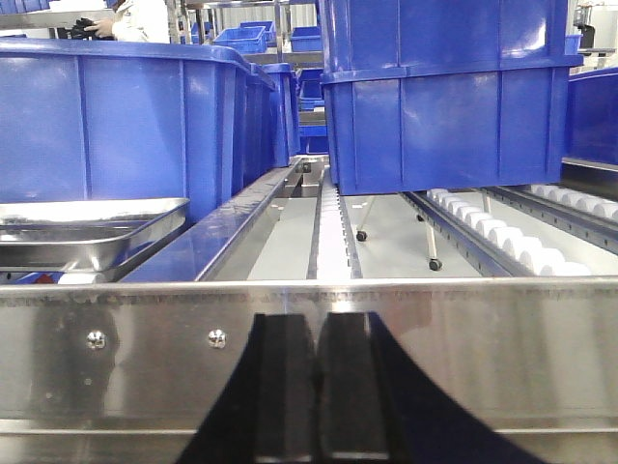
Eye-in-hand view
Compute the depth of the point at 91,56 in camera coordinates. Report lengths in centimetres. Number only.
44.7
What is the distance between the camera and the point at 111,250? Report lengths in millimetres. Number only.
306
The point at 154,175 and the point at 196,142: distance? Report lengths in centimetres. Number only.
5.4
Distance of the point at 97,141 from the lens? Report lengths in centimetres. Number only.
47.0
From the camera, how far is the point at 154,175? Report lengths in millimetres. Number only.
480
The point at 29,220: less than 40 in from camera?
Yes
